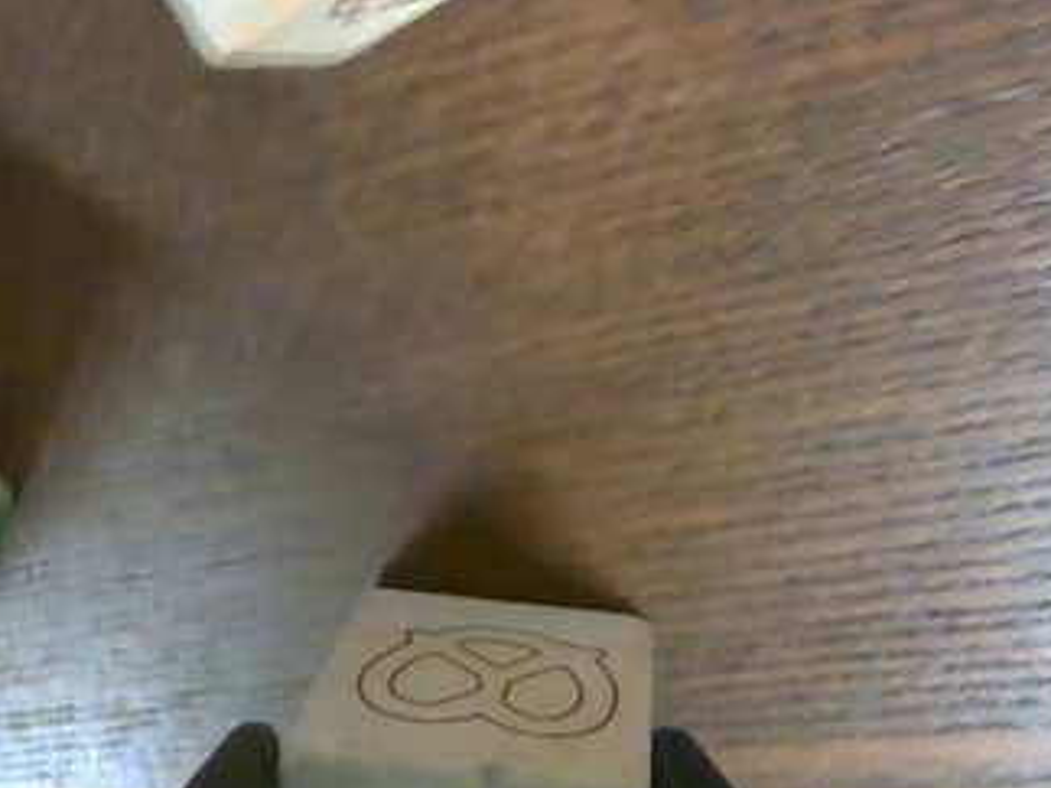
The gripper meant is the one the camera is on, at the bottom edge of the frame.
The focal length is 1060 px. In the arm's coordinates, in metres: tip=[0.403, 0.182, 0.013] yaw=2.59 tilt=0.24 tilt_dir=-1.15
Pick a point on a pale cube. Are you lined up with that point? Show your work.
Pale cube: pixel (470, 753)
Going straight down, the gripper lands at: (453, 784)
Offset right in the image ≈ 0.003 m
Offset up in the image ≈ 0.009 m
Image right, in the arm's axes = (cos(yaw), sin(yaw)) = (cos(2.59), sin(2.59)) = (-0.852, 0.524)
Image up, in the arm's axes = (-sin(yaw), cos(yaw)) = (-0.524, -0.852)
Move = offset right × image right + offset up × image up = 0.003 × (-0.852, 0.524) + 0.009 × (-0.524, -0.852) = (-0.007, -0.006) m
Goal = tip + move = (0.403, 0.182) + (-0.007, -0.006) = (0.396, 0.176) m
Length of the move = √((-0.007)² + (-0.006)²) = 0.009 m
Lined up (within 0.02 m)? 0.009 < 0.02, so yes
